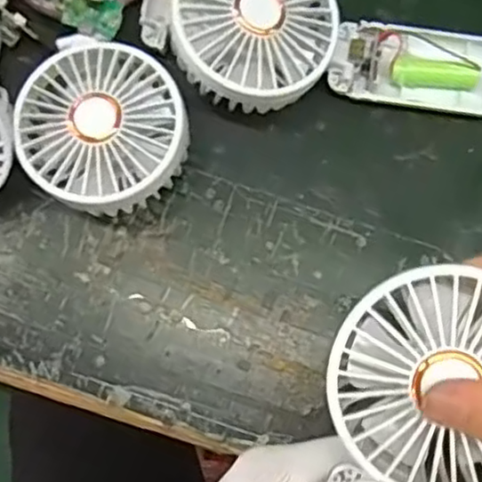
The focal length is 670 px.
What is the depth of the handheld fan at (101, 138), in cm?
36.4
